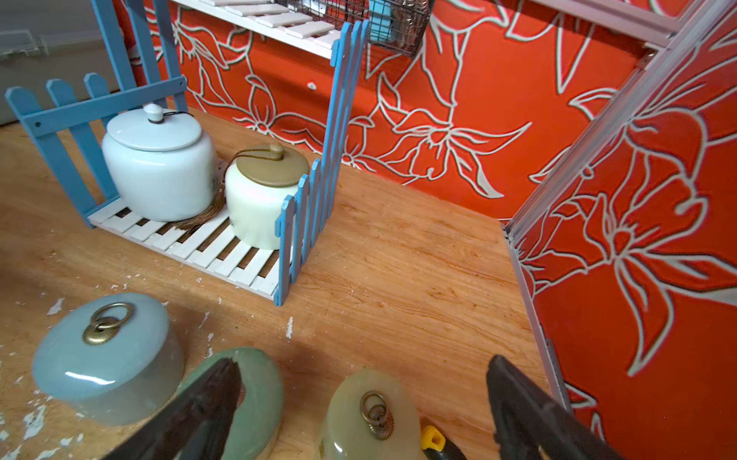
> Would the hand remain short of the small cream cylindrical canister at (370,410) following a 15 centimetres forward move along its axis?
no
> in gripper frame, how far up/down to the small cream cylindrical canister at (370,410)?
down by 14.0 centimetres
